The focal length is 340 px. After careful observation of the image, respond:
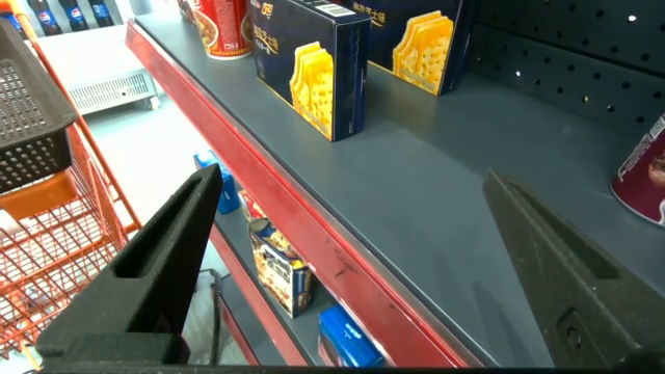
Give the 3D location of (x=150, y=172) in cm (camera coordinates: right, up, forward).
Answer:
(-75.1, 6.3, 140.0)

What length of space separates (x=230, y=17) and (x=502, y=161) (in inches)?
14.52

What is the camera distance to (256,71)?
444 millimetres

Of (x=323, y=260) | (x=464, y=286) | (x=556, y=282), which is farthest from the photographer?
(x=323, y=260)

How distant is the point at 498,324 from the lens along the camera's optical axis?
205mm

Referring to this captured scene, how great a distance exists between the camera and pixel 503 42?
403 mm

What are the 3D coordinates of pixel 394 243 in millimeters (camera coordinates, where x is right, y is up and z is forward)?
(45, -40, 245)

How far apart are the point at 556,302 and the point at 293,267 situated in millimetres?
439

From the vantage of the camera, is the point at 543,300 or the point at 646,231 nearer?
the point at 543,300

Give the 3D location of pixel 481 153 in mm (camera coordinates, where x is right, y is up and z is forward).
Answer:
(142, 33, 322)

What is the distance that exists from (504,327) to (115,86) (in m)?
1.855

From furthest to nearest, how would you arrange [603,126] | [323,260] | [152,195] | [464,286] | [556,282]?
[152,195]
[603,126]
[323,260]
[464,286]
[556,282]

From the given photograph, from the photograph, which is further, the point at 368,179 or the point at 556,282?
the point at 368,179

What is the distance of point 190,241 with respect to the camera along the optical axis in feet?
0.308

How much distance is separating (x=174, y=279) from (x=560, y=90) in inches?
17.51

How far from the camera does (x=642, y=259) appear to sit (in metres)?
0.237

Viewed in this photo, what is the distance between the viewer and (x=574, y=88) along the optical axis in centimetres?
37.1

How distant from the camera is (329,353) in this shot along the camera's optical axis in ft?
1.479

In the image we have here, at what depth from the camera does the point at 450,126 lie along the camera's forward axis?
0.355 m

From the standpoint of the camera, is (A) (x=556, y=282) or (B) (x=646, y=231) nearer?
(A) (x=556, y=282)

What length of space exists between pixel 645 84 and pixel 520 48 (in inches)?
4.88

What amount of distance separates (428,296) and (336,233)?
0.080 m

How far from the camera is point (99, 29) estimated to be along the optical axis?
62.15 inches
